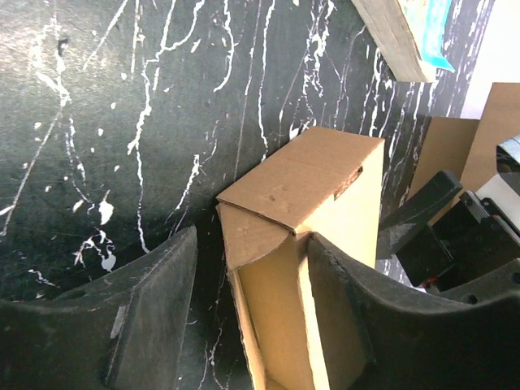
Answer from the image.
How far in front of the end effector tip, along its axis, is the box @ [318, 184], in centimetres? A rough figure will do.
2 centimetres
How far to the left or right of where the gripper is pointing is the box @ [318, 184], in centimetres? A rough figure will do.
3 centimetres right
